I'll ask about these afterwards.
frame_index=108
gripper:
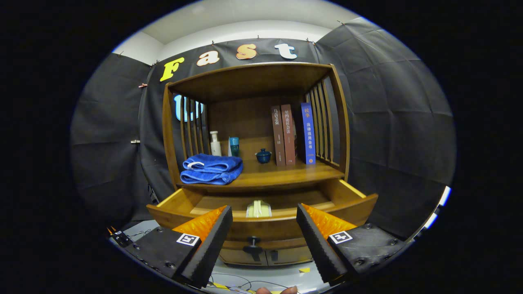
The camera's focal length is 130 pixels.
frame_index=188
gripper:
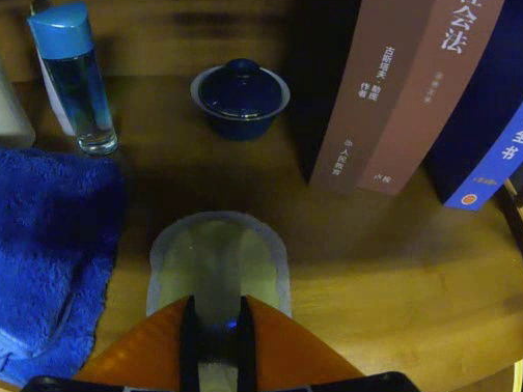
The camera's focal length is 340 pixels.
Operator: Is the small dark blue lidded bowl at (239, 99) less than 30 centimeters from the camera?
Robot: yes
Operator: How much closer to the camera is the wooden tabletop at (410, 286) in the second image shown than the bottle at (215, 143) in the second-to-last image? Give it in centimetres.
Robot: 34.1 centimeters
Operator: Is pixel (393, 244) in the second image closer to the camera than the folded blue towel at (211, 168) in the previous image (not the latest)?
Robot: yes
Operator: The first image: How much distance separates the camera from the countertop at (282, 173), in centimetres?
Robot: about 42.6 centimeters
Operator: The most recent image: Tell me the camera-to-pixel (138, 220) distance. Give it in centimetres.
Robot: about 22.4 centimeters
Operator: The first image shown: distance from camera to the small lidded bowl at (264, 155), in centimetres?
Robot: about 56.6 centimeters
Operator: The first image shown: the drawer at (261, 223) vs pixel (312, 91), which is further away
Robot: pixel (312, 91)
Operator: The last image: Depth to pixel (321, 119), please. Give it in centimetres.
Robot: about 30.6 centimeters
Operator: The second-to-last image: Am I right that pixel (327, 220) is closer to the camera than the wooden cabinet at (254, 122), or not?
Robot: yes
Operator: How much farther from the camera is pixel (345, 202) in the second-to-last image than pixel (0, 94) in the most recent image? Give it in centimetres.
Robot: 10.0 centimeters
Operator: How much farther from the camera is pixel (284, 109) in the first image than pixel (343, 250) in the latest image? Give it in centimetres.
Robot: 26.6 centimeters
